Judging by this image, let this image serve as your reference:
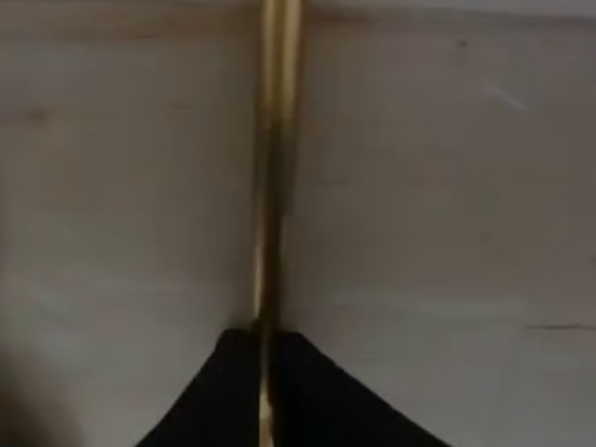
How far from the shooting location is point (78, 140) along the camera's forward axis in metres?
0.090

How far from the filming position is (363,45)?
0.088 m

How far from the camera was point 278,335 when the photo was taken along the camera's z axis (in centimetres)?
10.1

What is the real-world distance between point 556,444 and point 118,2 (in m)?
0.108

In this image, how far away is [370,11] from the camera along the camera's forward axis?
87 millimetres

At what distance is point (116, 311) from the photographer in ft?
0.328

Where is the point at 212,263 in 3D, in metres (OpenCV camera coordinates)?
(-0.014, 0.007, 0.098)

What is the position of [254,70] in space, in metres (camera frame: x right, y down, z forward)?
(-0.007, -0.022, 0.088)

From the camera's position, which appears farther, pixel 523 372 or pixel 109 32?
pixel 523 372

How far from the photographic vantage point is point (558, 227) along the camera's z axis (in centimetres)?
10.0

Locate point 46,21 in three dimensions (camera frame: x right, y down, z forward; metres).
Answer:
(-0.036, -0.029, 0.084)

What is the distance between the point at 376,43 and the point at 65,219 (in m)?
0.055

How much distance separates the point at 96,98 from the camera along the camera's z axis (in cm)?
8.8

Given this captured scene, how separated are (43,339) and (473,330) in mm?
75

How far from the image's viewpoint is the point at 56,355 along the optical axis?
0.102 meters

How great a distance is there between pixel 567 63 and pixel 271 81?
4.2 cm

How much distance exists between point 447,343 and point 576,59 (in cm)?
4.8

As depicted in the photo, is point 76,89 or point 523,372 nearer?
point 76,89

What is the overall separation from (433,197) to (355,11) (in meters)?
0.030

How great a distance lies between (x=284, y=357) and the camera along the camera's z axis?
91 millimetres
